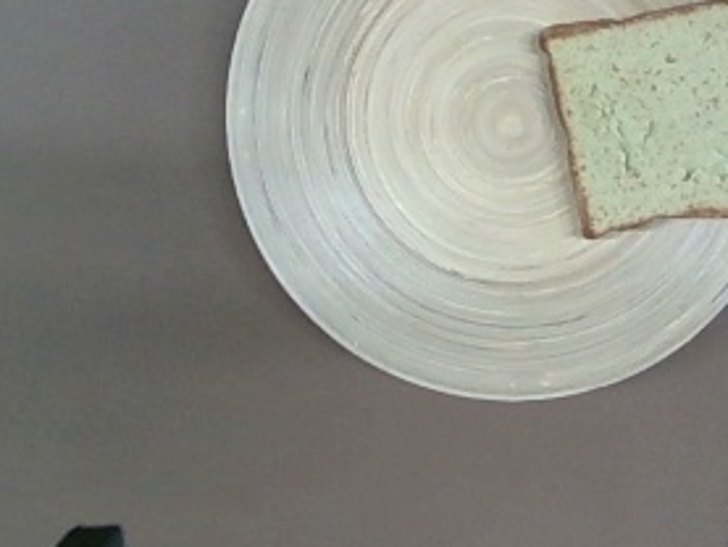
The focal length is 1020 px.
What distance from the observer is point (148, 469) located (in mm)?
647

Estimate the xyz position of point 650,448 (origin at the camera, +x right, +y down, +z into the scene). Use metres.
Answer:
(0.169, 0.103, 0.598)

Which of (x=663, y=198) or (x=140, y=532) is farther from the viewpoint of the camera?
(x=140, y=532)

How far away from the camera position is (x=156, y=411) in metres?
0.636

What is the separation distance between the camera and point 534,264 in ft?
1.864

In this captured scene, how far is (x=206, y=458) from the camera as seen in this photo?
0.640 m

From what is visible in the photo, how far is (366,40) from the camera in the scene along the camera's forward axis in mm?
546

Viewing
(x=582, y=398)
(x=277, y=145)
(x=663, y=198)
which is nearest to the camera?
(x=663, y=198)

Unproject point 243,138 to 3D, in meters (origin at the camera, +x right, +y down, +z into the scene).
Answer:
(-0.064, -0.073, 0.554)

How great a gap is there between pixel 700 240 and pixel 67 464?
15.64 inches

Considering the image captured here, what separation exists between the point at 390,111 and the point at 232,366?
18.0 cm

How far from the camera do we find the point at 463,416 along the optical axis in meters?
0.612

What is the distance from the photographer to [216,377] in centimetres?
62.6

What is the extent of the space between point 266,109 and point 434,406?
0.657 feet

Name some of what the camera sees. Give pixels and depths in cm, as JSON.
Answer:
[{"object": "plate", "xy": [411, 172], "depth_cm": 56.7}]

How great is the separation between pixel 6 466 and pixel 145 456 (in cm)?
8.6

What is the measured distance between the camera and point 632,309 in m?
0.552

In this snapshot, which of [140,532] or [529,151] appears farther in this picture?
[140,532]
